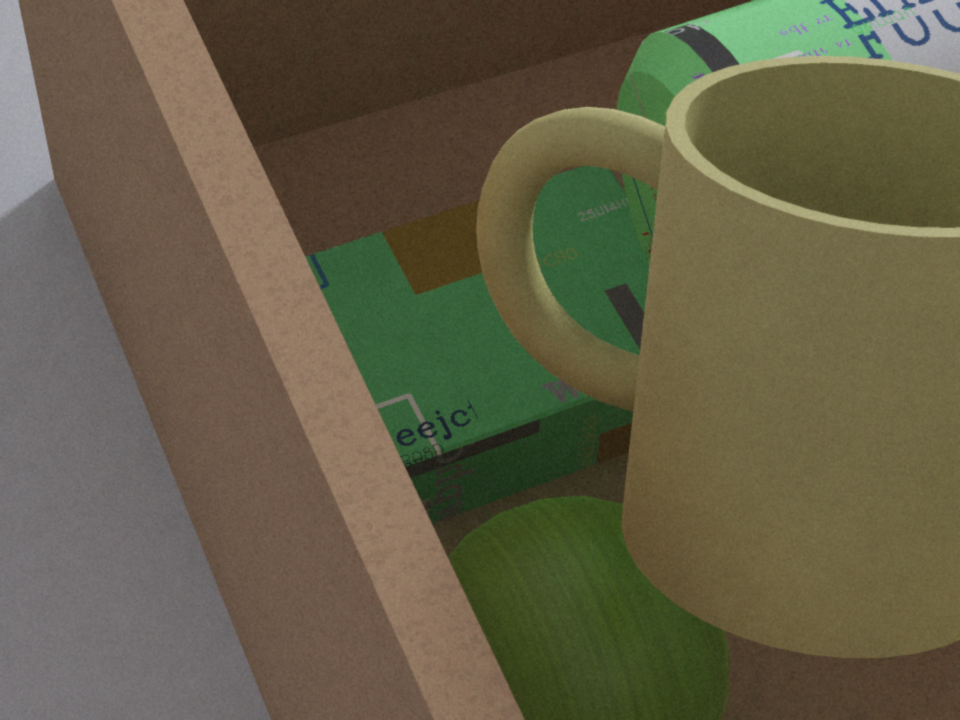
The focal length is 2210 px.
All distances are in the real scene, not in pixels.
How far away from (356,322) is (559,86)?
0.390 ft

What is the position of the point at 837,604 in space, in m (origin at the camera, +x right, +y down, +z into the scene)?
(0.057, 0.039, 0.352)

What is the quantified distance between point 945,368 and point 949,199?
0.195ft

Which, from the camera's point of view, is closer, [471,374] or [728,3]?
[471,374]

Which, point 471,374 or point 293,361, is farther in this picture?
point 471,374

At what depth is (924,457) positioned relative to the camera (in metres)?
0.34

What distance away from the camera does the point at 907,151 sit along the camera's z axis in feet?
1.25

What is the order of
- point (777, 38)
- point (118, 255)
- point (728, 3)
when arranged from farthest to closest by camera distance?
point (728, 3)
point (118, 255)
point (777, 38)

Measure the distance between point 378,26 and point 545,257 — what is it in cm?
8.4

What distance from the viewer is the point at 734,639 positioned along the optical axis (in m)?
0.50

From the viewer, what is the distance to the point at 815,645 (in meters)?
0.36

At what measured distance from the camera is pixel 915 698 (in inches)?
19.35

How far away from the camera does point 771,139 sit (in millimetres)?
380

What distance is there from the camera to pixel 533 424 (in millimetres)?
499

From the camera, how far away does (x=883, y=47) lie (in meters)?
0.41

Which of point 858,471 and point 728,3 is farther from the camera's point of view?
point 728,3

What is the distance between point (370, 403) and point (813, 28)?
13.1 centimetres

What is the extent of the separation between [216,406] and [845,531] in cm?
12.8

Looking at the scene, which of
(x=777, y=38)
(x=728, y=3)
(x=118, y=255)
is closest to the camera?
(x=777, y=38)

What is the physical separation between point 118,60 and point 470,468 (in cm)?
14.7

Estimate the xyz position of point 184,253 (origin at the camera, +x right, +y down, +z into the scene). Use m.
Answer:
(-0.052, -0.019, 0.391)

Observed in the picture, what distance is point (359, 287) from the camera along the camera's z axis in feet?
1.70

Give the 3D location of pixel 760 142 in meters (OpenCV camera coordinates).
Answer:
(0.048, -0.037, 0.379)
